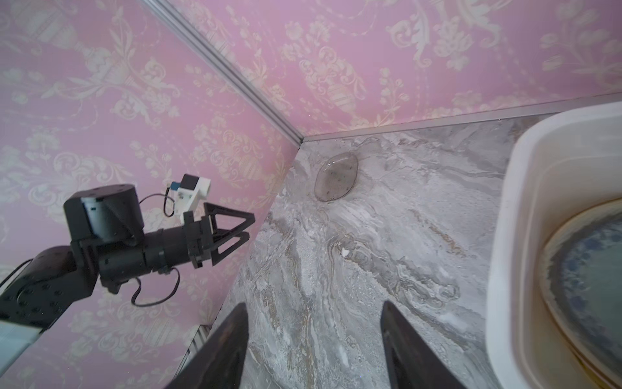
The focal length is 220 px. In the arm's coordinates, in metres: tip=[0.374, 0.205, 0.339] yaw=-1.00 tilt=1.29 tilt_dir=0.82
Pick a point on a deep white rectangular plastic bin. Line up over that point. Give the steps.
Deep white rectangular plastic bin: at (564, 169)
Going straight down, the gripper lands at: (469, 368)
Offset right in the image ≈ 0.168 m
Offset up in the image ≈ 0.132 m
Image right, in the arm's axes = (cos(yaw), sin(yaw)) = (cos(-1.00), sin(-1.00)) = (0.540, -0.841)
Image up, in the arm's axes = (-sin(yaw), cos(yaw)) = (0.841, 0.540)
Move = offset right × image right + offset up × image up = 0.168 × (0.540, -0.841) + 0.132 × (0.841, 0.540) = (0.202, -0.070) m
Goal = tip + move = (0.374, 0.205) + (0.202, -0.070) = (0.576, 0.135) m
Length of the move = √(0.202² + (-0.070)²) = 0.214 m
Lined up to begin with (within 0.02 m)? 0.214 ≥ 0.02, so no
